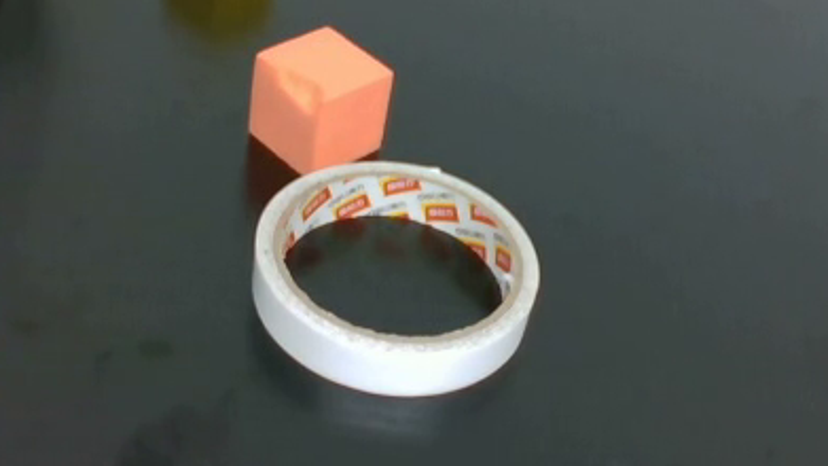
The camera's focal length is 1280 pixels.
would the tape roll at (354, 356) be more than 3.9 centimeters across yep
